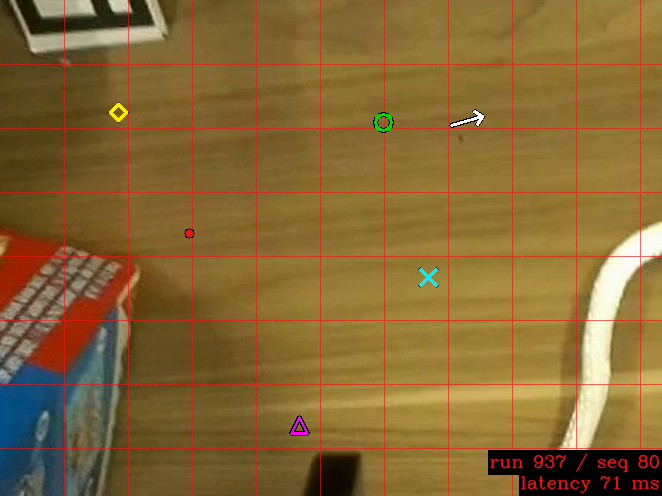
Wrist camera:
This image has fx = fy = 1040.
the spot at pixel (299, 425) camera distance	55.0 cm
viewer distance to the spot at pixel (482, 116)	48.7 cm
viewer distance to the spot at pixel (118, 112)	52.2 cm
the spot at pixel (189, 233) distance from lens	53.2 cm
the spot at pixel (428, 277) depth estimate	51.3 cm
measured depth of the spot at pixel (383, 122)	49.7 cm
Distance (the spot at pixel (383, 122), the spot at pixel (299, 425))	16.7 cm
